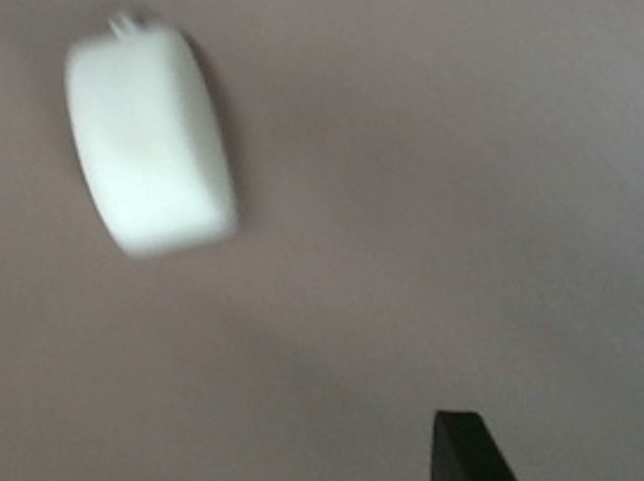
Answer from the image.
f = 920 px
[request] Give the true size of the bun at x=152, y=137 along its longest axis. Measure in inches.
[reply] ~2.9 in.
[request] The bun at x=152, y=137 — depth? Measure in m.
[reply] ~0.254 m.
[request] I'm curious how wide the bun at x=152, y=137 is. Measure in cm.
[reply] ~4.4 cm.
